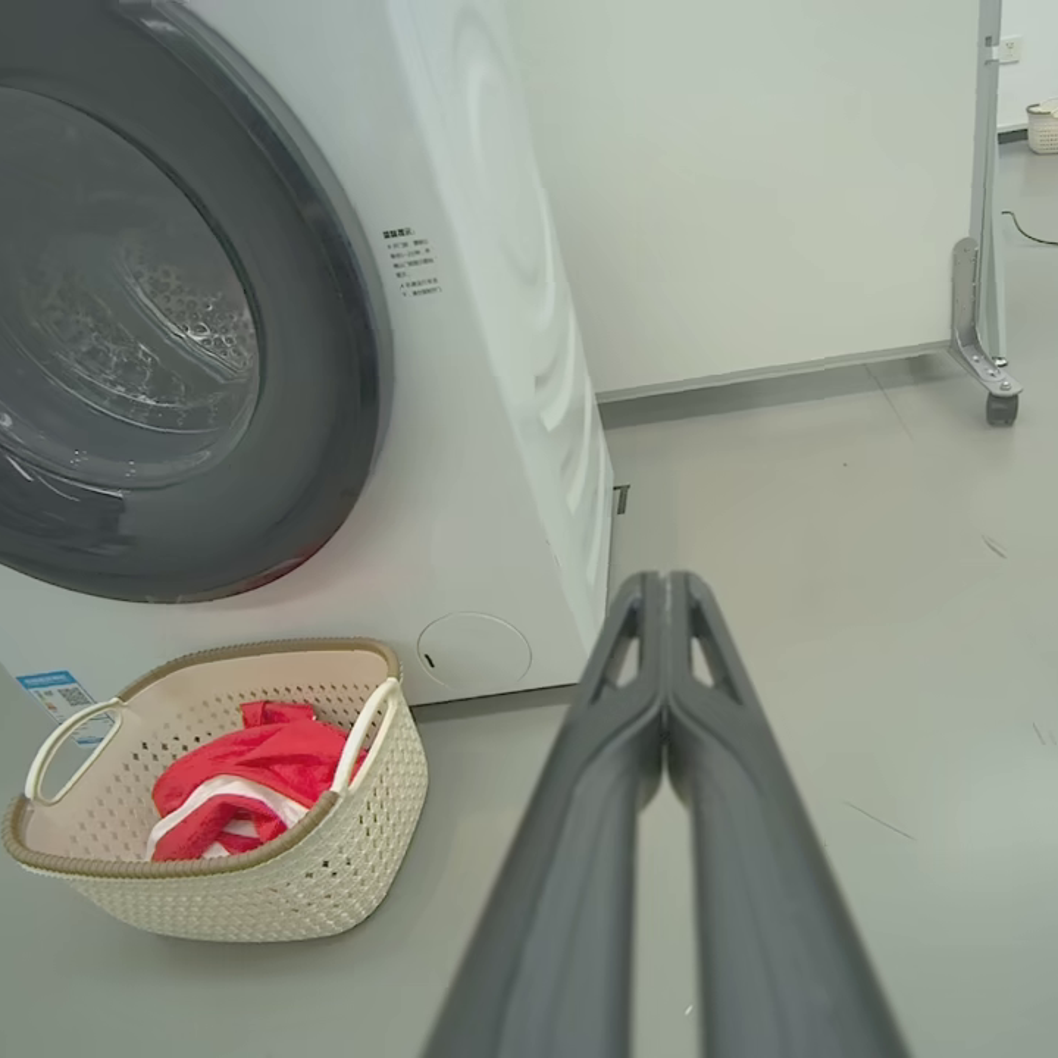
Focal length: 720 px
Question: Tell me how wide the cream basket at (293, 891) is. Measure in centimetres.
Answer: 29.0 cm.

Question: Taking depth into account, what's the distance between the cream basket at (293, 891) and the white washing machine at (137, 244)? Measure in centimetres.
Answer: 43.1 cm.

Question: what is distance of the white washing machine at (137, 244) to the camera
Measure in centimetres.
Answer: 45.6 cm.

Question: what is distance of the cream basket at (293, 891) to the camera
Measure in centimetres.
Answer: 46.7 cm.

